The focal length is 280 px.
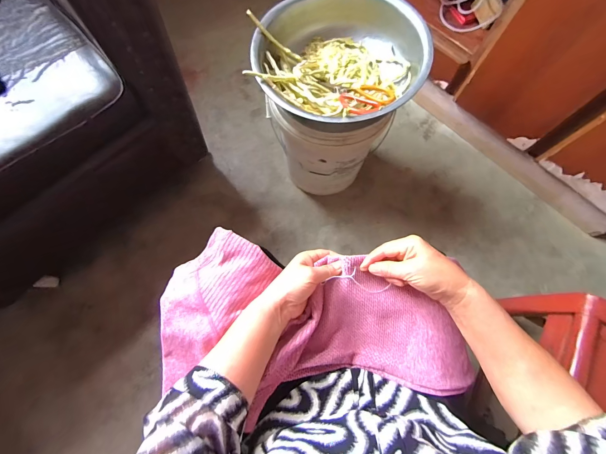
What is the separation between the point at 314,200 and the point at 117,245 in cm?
62.7

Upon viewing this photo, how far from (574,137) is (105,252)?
1.33 metres

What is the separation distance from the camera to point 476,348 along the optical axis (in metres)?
0.36

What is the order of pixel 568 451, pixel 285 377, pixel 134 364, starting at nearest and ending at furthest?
pixel 568 451
pixel 285 377
pixel 134 364

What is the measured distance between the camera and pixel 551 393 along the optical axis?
0.30 m

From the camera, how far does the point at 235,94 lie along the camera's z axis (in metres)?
1.05

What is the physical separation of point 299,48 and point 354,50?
0.13m

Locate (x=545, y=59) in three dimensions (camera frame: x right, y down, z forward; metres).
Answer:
(0.554, -0.383, 0.649)

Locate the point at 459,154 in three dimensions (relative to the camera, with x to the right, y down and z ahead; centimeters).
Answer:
(53.4, -24.7, 96.9)

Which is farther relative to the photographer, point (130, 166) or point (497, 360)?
point (130, 166)

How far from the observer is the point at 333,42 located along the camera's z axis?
2.188ft

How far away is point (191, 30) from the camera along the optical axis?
123.7 cm

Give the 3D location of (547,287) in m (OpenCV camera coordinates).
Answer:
(0.709, 0.178, 0.827)

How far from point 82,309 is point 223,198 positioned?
19.47 inches

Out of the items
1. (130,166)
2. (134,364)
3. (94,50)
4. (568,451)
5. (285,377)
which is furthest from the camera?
(130,166)

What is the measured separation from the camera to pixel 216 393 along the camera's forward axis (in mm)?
319

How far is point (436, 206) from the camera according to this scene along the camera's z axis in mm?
891

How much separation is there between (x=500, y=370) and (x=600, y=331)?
1.193 ft

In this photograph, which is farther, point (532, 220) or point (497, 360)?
point (532, 220)

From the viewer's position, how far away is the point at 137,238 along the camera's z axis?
0.89 meters

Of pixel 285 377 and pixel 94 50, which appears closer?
pixel 285 377

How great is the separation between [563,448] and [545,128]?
78.0cm

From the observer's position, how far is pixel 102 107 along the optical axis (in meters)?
0.52
